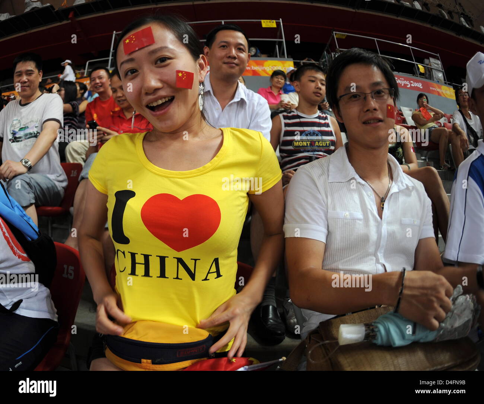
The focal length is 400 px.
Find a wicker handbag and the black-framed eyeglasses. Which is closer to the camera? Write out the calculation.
Wicker handbag: pixel (378, 353), depth ≈ 75.0 cm
Black-framed eyeglasses: pixel (363, 96), depth ≈ 99.4 cm
Compare the depths: 75.0 < 99.4
Answer: wicker handbag
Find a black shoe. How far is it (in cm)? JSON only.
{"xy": [268, 324], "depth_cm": 121.2}
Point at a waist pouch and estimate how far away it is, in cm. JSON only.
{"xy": [159, 346], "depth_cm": 79.5}
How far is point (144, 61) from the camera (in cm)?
86.2
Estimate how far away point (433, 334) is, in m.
0.748
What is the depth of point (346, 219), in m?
0.910
